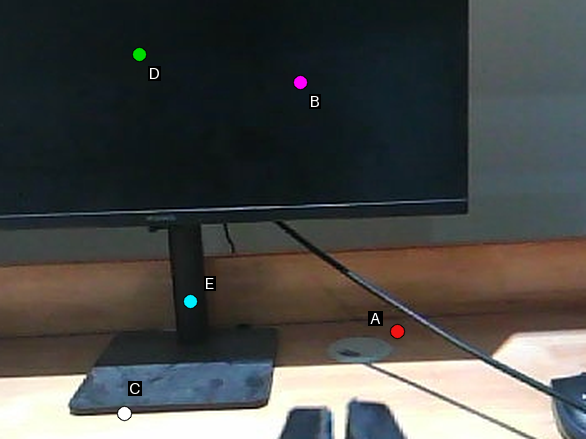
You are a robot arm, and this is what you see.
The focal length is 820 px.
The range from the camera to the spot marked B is 692 mm.
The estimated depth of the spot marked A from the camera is 858 mm.
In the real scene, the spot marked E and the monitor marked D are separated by 255 mm, point to point.
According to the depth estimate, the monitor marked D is 691 mm from the camera.
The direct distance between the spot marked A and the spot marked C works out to 300 mm.
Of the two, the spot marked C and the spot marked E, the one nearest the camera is the spot marked C.
